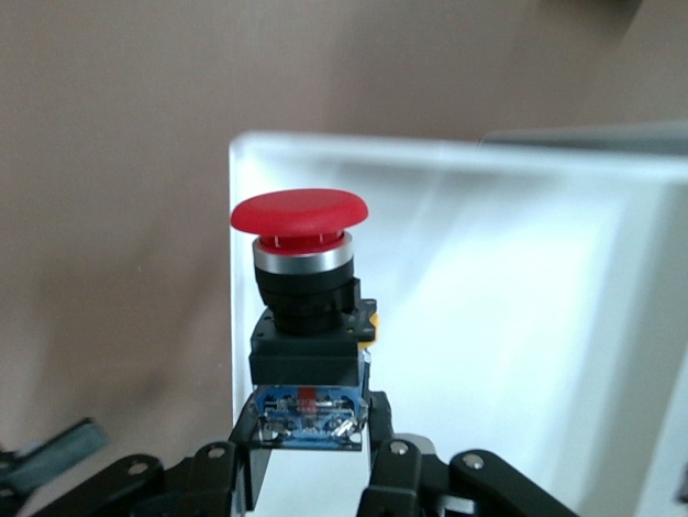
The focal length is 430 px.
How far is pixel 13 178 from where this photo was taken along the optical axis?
31.1 centimetres

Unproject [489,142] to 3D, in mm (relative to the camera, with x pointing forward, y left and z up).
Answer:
(348, -120, 95)

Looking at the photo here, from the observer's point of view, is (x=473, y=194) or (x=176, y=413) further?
(x=176, y=413)

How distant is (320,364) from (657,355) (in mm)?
274

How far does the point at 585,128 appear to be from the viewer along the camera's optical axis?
14.26 inches

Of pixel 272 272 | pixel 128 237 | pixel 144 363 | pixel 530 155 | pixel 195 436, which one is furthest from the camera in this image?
pixel 195 436

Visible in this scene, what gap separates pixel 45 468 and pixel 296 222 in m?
0.280

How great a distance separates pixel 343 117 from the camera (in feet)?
1.091

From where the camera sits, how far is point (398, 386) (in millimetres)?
319

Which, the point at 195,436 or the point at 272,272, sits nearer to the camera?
the point at 272,272

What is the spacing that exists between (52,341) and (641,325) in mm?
449

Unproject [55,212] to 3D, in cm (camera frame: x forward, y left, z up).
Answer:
(32.3, 22.0, 3.5)

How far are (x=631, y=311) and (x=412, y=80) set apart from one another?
0.229 m

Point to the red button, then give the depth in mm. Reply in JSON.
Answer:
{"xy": [300, 211], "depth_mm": 116}

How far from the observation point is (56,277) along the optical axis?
33.7cm

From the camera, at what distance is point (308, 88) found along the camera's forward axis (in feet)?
1.059

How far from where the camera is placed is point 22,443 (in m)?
0.377

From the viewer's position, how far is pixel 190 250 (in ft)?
1.137
